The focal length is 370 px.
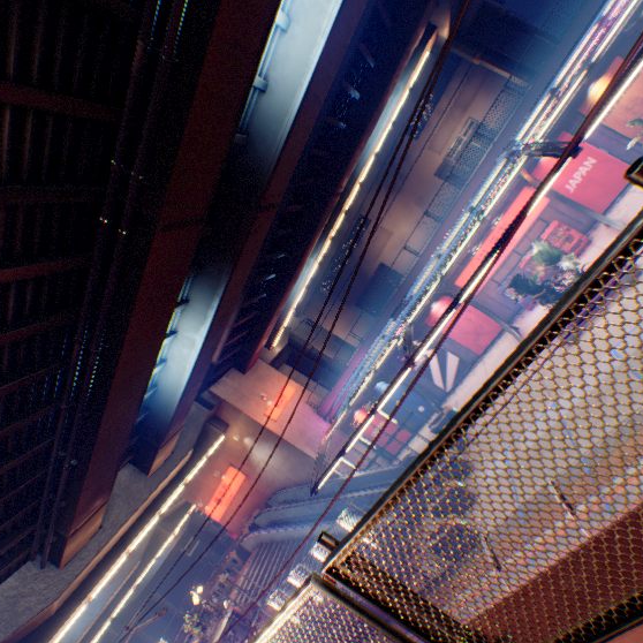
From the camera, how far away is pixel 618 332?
46.8ft

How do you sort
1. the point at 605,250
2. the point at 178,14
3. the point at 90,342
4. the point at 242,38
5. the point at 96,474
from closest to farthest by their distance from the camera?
the point at 605,250
the point at 178,14
the point at 242,38
the point at 90,342
the point at 96,474

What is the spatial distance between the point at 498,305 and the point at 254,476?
71.9 feet

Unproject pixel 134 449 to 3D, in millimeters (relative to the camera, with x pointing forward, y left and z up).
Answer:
(20244, 10308, -7053)

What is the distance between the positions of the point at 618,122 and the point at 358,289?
31435 millimetres

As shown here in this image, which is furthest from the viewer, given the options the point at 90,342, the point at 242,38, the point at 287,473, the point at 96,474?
the point at 287,473

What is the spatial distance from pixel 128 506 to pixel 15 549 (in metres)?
4.80

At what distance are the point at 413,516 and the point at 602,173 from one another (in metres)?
24.5

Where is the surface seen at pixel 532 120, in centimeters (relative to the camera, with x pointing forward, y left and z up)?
(1428, -819, 780)

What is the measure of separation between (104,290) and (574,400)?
16.6 metres

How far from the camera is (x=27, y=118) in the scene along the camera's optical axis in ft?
20.8

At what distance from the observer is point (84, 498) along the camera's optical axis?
45.6 feet

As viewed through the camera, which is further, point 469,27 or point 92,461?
point 469,27

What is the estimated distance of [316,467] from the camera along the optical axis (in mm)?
16127

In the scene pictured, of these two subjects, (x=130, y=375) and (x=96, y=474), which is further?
(x=96, y=474)

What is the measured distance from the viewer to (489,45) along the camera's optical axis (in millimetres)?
26181

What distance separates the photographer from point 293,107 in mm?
11792

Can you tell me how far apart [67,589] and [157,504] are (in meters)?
5.78

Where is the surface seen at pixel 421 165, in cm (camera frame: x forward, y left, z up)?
(4051, -1098, 1725)

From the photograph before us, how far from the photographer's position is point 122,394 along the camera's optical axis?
11853 mm

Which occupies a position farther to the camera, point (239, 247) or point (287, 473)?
point (287, 473)

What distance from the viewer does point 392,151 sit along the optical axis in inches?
1607

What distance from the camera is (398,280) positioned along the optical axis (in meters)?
47.8
